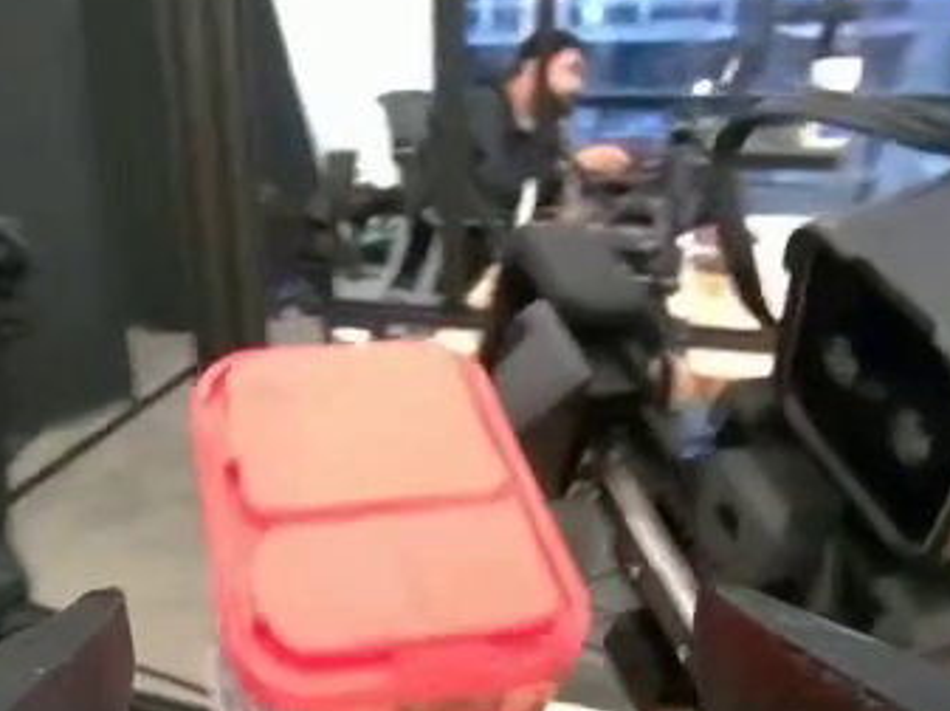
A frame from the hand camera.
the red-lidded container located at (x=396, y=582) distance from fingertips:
0.9 centimeters
